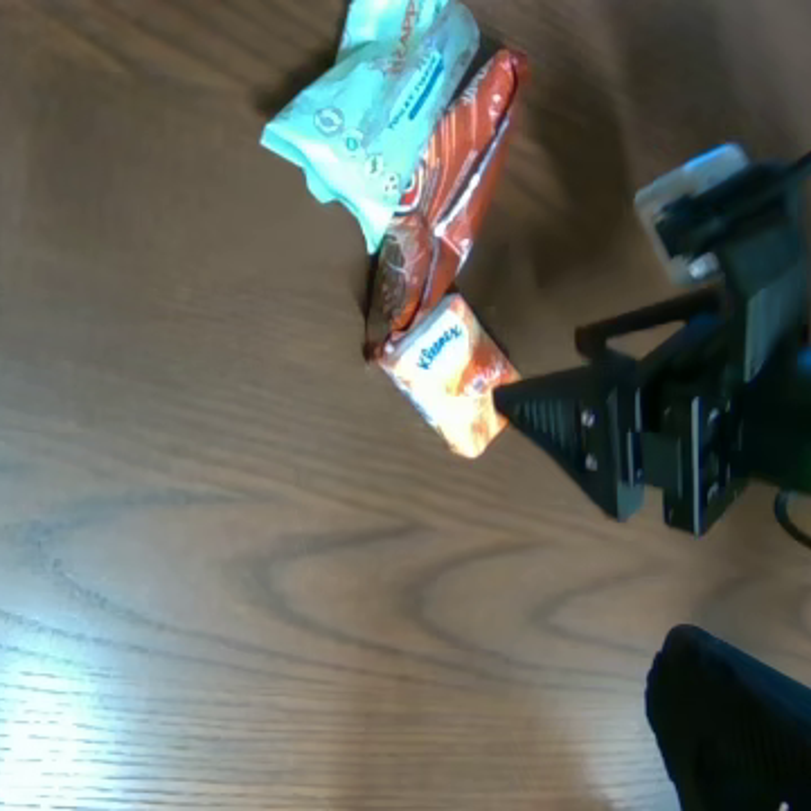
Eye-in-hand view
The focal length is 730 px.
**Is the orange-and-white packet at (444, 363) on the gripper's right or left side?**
Right.

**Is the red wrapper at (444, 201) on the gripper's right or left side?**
Right.

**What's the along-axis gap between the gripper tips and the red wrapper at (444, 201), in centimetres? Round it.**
Roughly 31 centimetres.

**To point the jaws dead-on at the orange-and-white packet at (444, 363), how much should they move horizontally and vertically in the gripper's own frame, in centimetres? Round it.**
Right 7 centimetres, down 7 centimetres.

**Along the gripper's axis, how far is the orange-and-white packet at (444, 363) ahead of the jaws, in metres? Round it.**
Roughly 0.27 metres.

